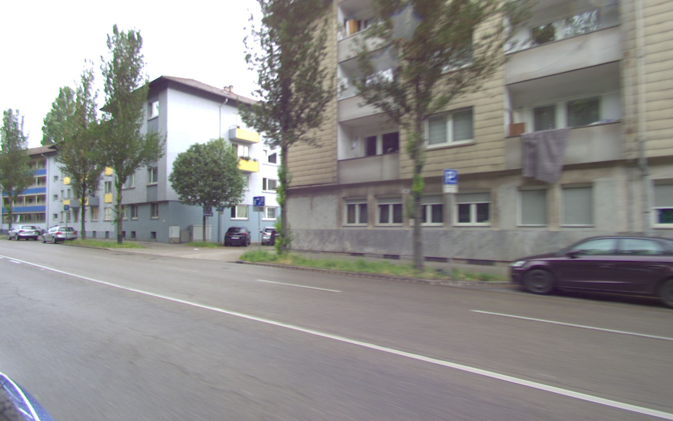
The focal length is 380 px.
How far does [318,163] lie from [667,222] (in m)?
13.8

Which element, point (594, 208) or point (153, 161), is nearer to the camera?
point (594, 208)

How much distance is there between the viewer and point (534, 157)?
13.2 meters

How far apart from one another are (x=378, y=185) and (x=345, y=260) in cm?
514

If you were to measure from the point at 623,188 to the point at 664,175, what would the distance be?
1033 millimetres

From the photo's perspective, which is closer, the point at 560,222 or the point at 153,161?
the point at 560,222

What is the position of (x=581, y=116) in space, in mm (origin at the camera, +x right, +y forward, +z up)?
(8648, 13663, 3239)

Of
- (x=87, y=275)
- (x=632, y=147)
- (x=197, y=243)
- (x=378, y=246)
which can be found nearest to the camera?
(x=87, y=275)

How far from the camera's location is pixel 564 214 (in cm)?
1293

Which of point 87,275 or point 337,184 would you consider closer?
point 87,275

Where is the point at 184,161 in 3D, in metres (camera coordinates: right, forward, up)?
(-10.71, 26.45, 3.35)

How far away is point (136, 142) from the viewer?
24.7m

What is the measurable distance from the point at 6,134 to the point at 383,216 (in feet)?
162

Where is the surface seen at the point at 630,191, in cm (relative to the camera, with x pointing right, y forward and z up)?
(893, 1172, 57)

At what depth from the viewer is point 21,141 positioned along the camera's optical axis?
44.0m

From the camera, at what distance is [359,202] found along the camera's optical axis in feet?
60.2

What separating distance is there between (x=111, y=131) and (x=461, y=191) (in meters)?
23.2

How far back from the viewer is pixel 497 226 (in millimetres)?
14039

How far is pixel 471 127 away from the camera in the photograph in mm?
14912

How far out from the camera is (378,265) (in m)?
12.2

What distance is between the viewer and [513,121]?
13.7 metres

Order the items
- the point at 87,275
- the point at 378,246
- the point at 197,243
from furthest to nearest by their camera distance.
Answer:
1. the point at 197,243
2. the point at 378,246
3. the point at 87,275

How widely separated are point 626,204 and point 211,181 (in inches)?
905
